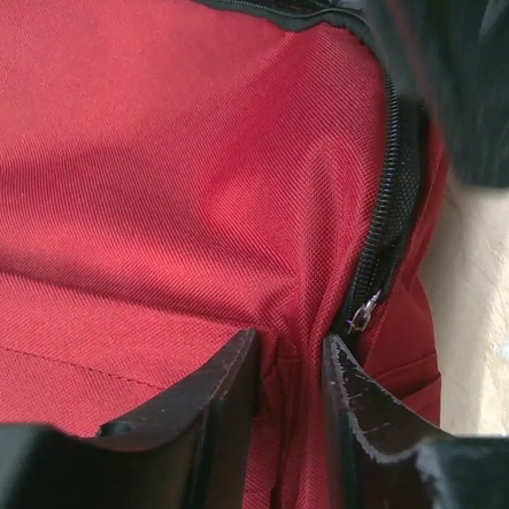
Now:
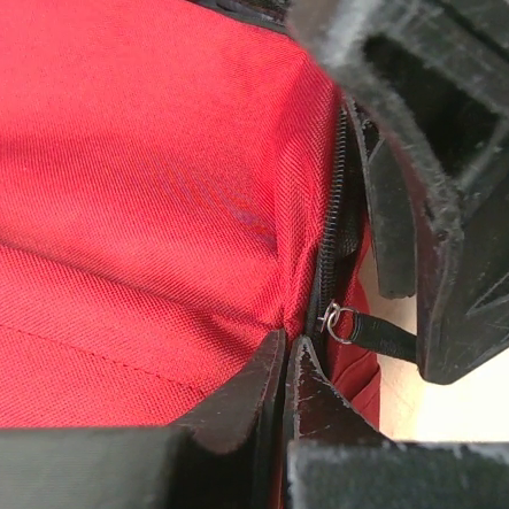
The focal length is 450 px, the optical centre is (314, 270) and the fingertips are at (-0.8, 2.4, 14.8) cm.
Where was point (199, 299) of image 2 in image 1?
[204, 307]
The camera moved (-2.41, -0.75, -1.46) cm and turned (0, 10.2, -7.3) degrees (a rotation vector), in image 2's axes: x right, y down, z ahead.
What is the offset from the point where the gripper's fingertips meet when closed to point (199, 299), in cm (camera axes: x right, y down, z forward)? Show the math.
Same point in image 1: (204, 307)
Lens distortion: small
Without the rotation = (204, 307) rotated by (0, -10.2, 7.3) degrees = (110, 289)
Parallax in x = 110 - 199 = -89 px
Pixels from centre = 110 - 314 = -204 px
Depth = (focal length * move right - pixels from centre * move ahead) / parallax = (450 * (-2.41) - (-204) * (-1.46)) / (-89) = (-1084.5 - 297.84) / (-89) = -1382.34 / (-89) = 15.5 cm
Right of the camera = (x - centre x) * depth / focal length = (199 - 314) * 15.5 / 450 = -4.0 cm
Down from the camera = (y - centre y) * depth / focal length = (299 - 270) * 15.5 / 450 = 1.0 cm
Offset = (right, down, depth) - fingertips = (-4.0, 1.0, 15.5) - (-0.8, 2.4, 14.8) = (-3.2, -1.4, 0.7) cm
Between the fingers? no
